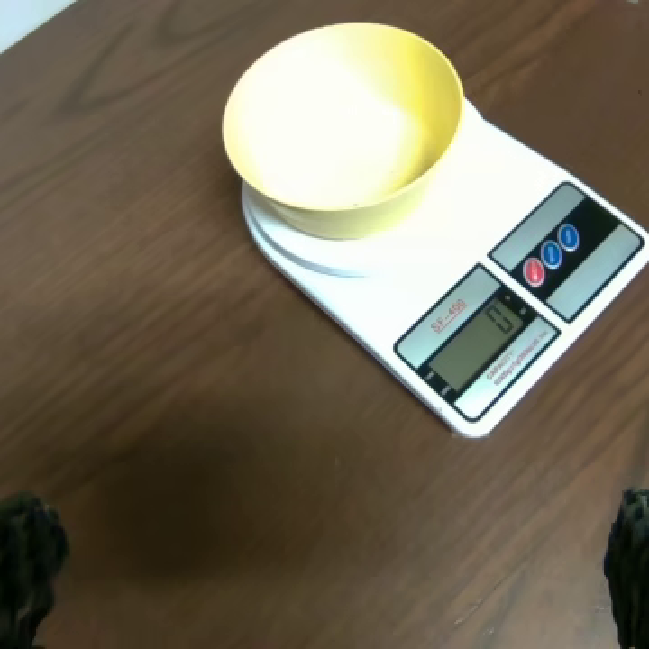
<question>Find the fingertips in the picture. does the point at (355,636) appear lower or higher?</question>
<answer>In the picture, the point at (355,636) appears lower than the fingertips.</answer>
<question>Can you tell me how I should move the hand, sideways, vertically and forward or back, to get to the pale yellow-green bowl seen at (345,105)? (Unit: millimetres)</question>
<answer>4 mm right, 38 mm up and 284 mm forward in the gripper frame.</answer>
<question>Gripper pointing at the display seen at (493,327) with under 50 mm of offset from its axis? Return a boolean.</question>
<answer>false</answer>
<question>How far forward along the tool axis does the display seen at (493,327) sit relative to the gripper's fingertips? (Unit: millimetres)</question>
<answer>It's 195 mm.</answer>
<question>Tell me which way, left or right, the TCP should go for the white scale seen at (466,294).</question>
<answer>Going by the photo, right.</answer>
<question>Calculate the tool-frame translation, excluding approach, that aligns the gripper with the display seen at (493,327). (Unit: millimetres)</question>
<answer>In the gripper frame, pointing the fingers straight at the display seen at (493,327) calls for a shift of 78 mm right and 59 mm down.</answer>
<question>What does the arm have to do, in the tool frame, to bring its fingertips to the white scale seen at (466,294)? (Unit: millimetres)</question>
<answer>In the tool frame, the offset from the fingertips to the white scale seen at (466,294) is 66 mm right, 47 mm down and 209 mm forward.</answer>
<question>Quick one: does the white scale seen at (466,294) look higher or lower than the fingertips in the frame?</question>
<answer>In the frame, the white scale seen at (466,294) appears higher than the fingertips.</answer>
